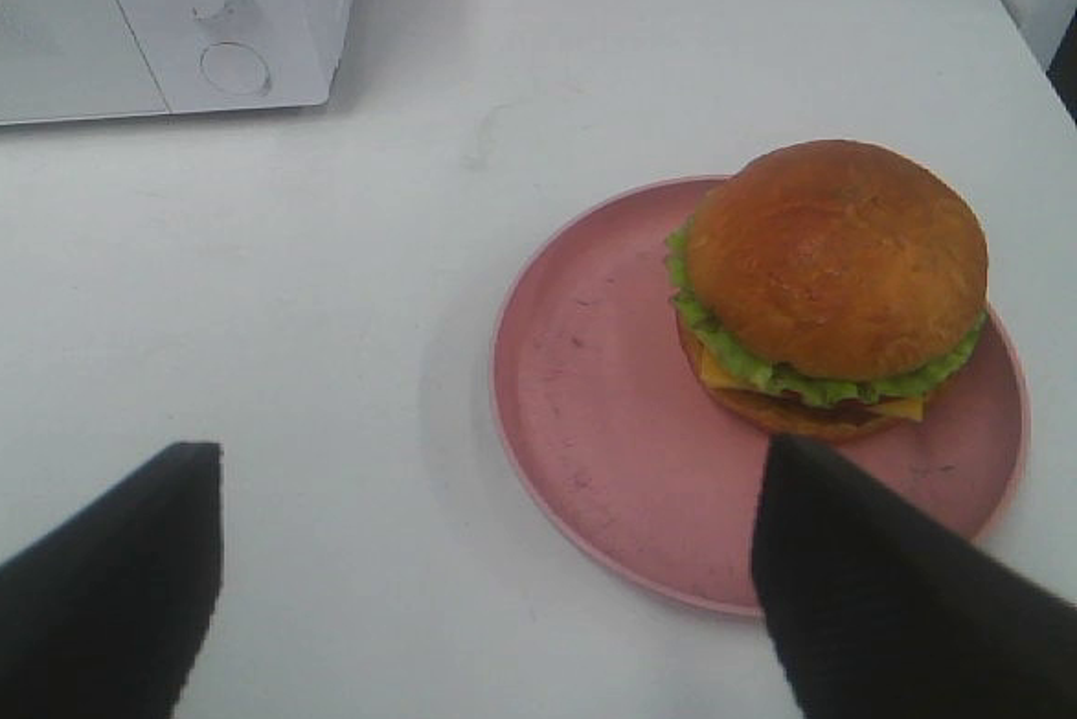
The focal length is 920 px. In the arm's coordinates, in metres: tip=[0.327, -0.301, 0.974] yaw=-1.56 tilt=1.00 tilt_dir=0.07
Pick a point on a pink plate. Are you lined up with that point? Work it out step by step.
Pink plate: at (590, 414)
Going straight down, the gripper lands: below the image
Error right in the image: about 0.026 m
Error up in the image: about 0.134 m
Image right, in the arm's axes = (cos(yaw), sin(yaw)) = (cos(-1.56), sin(-1.56)) = (0.011, -1.000)
Image up, in the arm's axes = (-sin(yaw), cos(yaw)) = (1.000, 0.011)
Move = error right * image right + error up * image up = 0.026 * (0.011, -1.000) + 0.134 * (1.000, 0.011) = (0.134, -0.025) m
Goal = tip + move = (0.327, -0.301) + (0.134, -0.025) = (0.461, -0.326) m
Distance to move = sqrt(0.134^2 + (-0.025)^2) = 0.136 m
Lined up (within 0.02 m)? 0.136 >= 0.02, so no
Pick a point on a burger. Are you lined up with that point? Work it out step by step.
Burger: at (829, 284)
Going straight down, the gripper lands: below the image
Error right in the image: about 0.107 m
Error up in the image: about 0.134 m
Image right, in the arm's axes = (cos(yaw), sin(yaw)) = (cos(-1.56), sin(-1.56)) = (0.011, -1.000)
Image up, in the arm's axes = (-sin(yaw), cos(yaw)) = (1.000, 0.011)
Move = error right * image right + error up * image up = 0.107 * (0.011, -1.000) + 0.134 * (1.000, 0.011) = (0.135, -0.106) m
Goal = tip + move = (0.327, -0.301) + (0.135, -0.106) = (0.462, -0.407) m
Distance to move = sqrt(0.135^2 + (-0.106)^2) = 0.172 m
Lined up (within 0.02 m)? 0.172 >= 0.02, so no
